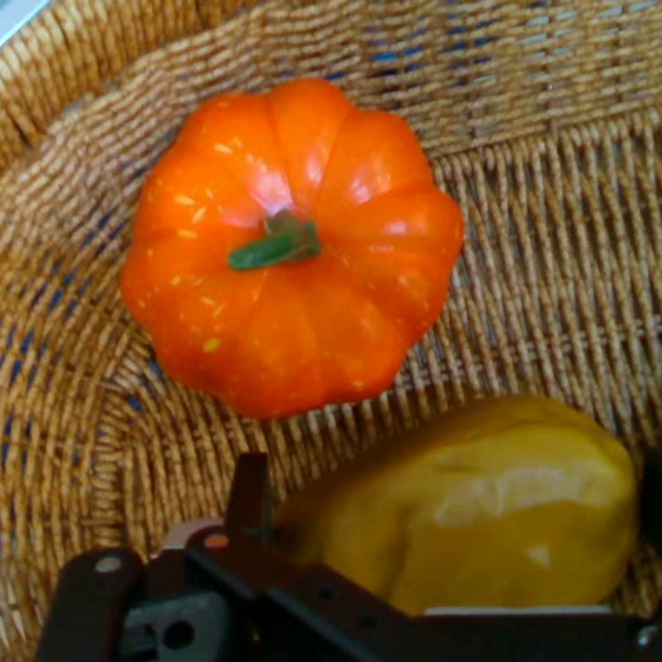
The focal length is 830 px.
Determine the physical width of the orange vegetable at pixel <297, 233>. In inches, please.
Probably around 2.9 in.
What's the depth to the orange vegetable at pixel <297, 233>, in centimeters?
Roughly 17.7 cm from the viewpoint.
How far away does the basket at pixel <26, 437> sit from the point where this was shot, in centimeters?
21.7 cm, roughly.
